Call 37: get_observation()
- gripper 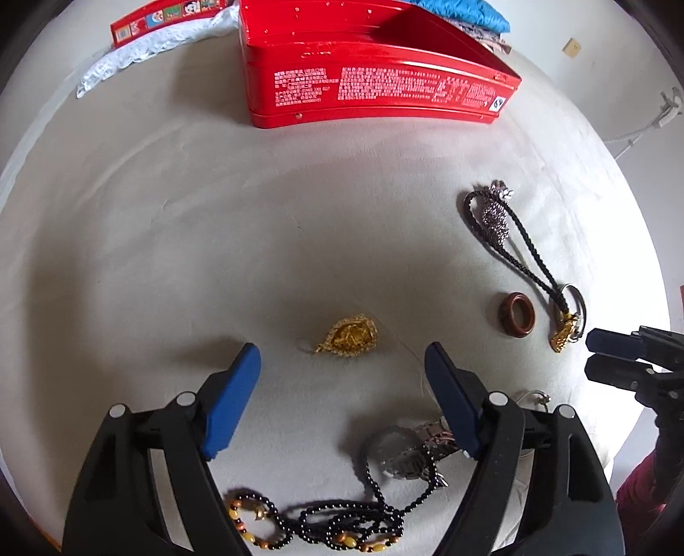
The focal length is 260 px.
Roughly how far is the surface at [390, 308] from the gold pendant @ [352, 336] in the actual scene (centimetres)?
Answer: 2.6 centimeters.
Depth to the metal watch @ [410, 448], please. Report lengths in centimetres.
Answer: 10.1 centimeters.
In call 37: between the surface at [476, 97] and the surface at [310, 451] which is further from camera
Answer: The surface at [476, 97].
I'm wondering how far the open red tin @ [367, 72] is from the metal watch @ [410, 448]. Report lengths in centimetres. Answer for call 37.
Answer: 22.1 centimeters.
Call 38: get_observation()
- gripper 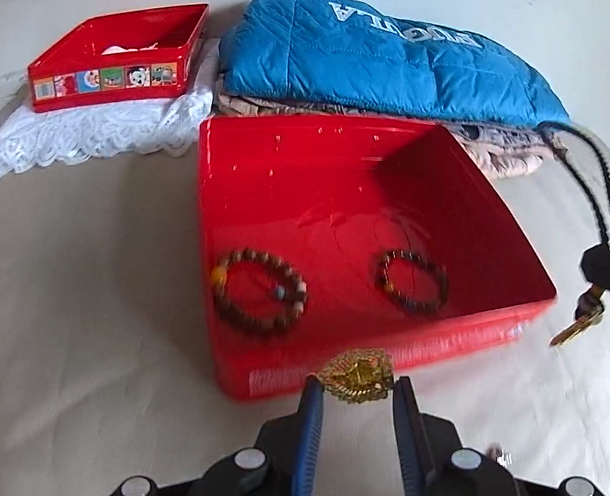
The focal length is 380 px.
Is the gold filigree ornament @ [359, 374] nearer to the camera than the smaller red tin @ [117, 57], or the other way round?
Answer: The gold filigree ornament.
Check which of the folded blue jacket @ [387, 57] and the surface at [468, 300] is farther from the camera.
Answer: The folded blue jacket @ [387, 57].
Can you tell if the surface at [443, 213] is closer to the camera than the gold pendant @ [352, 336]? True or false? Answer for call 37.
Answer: False.
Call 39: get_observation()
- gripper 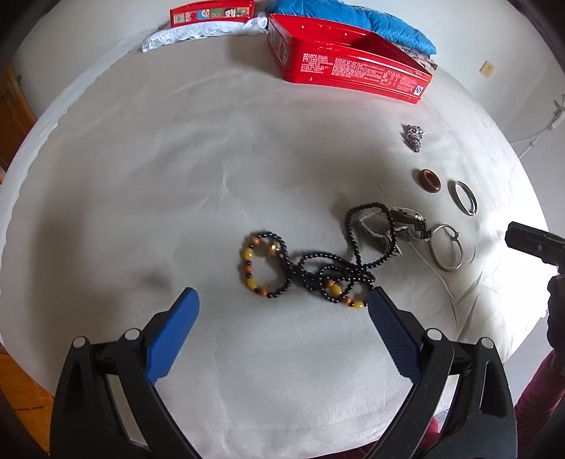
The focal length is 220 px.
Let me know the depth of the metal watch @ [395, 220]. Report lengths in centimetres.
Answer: 14.8 centimeters.
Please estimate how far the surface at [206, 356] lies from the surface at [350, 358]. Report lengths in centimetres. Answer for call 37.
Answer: 7.1 centimeters.
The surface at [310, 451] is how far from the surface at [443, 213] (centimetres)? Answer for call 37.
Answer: 15.7 centimeters.
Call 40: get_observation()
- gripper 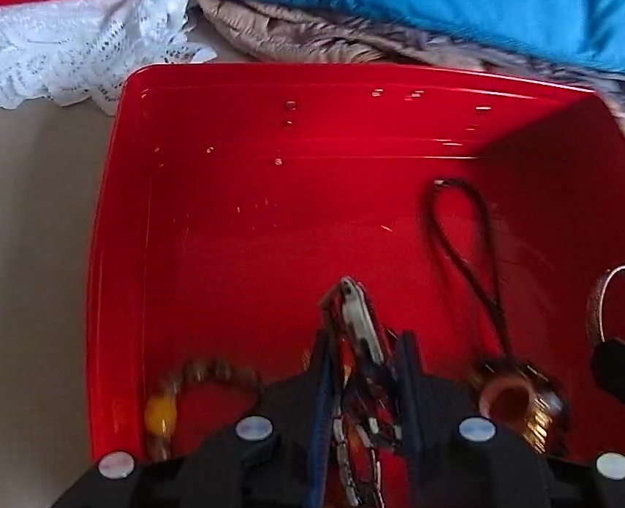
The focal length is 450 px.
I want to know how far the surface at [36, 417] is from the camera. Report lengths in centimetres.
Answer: 16.2 centimeters.
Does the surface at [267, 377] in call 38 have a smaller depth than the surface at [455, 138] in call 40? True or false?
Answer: True.
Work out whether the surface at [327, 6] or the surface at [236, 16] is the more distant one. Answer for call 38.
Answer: The surface at [236, 16].
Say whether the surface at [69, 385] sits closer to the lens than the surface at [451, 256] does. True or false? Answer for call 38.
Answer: True.
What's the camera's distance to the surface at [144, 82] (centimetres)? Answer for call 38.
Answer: 40.8 centimeters.
